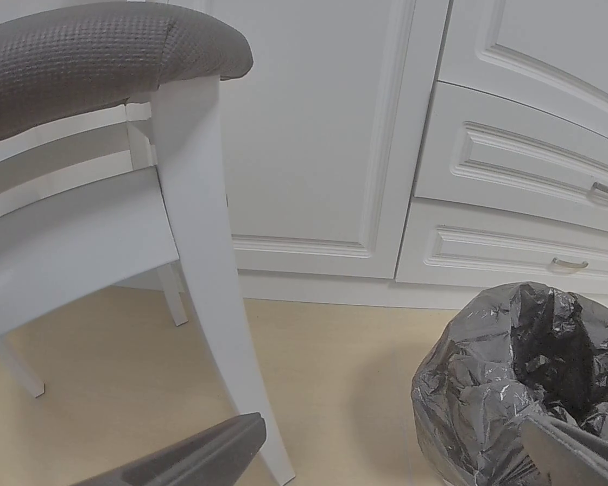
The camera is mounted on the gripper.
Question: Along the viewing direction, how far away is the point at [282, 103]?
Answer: Around 41.0 centimetres

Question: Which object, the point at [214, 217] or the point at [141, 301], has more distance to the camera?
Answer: The point at [141, 301]

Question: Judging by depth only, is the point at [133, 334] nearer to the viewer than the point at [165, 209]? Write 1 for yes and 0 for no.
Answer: 0

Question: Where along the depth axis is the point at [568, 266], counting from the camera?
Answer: Around 43.7 centimetres

